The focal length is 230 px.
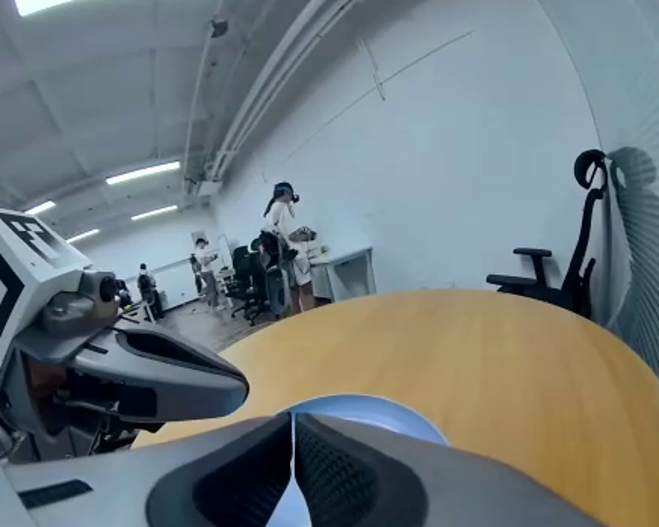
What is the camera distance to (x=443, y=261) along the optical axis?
1.854 meters

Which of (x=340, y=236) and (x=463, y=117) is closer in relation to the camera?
(x=463, y=117)

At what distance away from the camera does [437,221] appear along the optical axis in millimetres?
1822

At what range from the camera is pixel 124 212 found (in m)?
4.360

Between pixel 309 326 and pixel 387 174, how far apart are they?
1.806 m

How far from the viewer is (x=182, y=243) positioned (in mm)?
5147

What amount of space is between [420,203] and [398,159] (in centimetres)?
42.7

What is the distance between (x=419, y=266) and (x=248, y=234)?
146.83 inches

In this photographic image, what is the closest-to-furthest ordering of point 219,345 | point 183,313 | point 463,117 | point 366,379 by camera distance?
1. point 366,379
2. point 463,117
3. point 219,345
4. point 183,313

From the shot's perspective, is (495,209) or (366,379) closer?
(366,379)

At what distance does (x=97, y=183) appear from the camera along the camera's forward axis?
3017 mm

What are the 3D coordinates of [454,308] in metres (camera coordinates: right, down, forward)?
(0.346, 0.115, 0.595)

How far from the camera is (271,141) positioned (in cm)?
322.3

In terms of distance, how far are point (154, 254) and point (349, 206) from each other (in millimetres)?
5134

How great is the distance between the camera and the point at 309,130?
2627 millimetres

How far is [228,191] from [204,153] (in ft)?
3.753

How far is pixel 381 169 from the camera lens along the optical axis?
2.094 meters

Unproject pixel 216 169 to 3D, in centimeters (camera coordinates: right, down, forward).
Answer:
(-201.8, -180.5, 383.9)

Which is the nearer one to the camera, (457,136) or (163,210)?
(457,136)

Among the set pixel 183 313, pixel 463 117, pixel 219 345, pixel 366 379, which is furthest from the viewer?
pixel 183 313

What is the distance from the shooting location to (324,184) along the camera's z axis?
269.3 centimetres

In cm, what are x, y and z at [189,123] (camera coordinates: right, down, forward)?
(-177.5, -196.7, 253.3)

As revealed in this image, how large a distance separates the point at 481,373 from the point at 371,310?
0.408 meters
